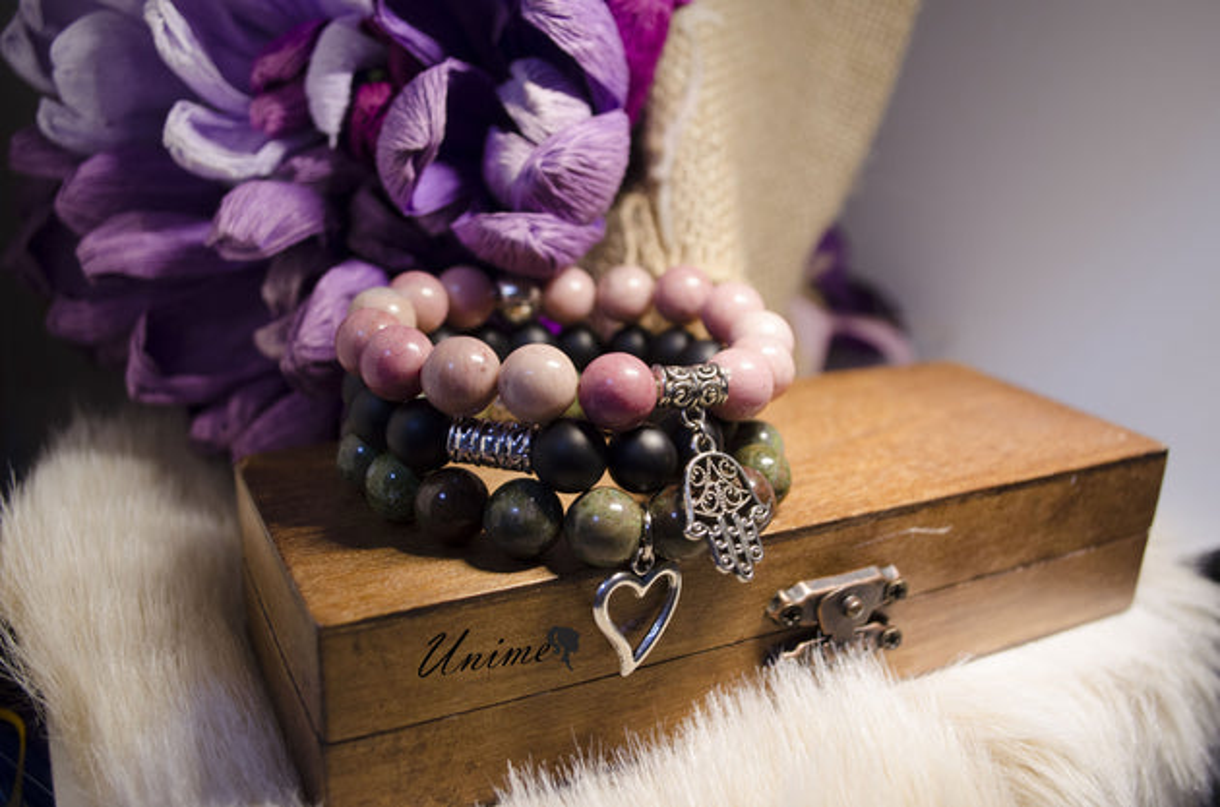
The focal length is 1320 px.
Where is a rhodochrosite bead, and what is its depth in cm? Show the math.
Pixel: (537, 384)
Edges: (516, 415), (560, 351)
Span in pixels = sqrt((560 - 516)^2 + (415 - 351)^2) = 78 px
Actual span ≈ 1.2 cm
Distance from the camera = focal length * actual span / span in pixels = 1320 * 1.2 / 78 = 20.3 cm
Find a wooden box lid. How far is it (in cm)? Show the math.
Pixel: (843, 511)
Edges: (270, 620), (1160, 473)
Span in pixels = sqrt((1160 - 270)^2 + (620 - 473)^2) = 902 px
Actual span ≈ 15.2 cm
Distance from the camera = focal length * actual span / span in pixels = 1320 * 15.2 / 902 = 22.2 cm
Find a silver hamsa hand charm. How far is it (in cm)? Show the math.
Pixel: (725, 513)
Edges: (701, 451), (750, 579)
Span in pixels = sqrt((750 - 701)^2 + (579 - 451)^2) = 137 px
Actual span ≈ 2.0 cm
Distance from the camera = focal length * actual span / span in pixels = 1320 * 2.0 / 137 = 19.3 cm
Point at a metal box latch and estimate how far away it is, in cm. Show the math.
Pixel: (841, 610)
Edges: (771, 618), (905, 595)
Span in pixels = sqrt((905 - 771)^2 + (618 - 595)^2) = 136 px
Actual span ≈ 2.2 cm
Distance from the camera = focal length * actual span / span in pixels = 1320 * 2.2 / 136 = 21.4 cm
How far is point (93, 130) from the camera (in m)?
0.232
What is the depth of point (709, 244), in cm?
26.5
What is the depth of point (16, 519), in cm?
22.8
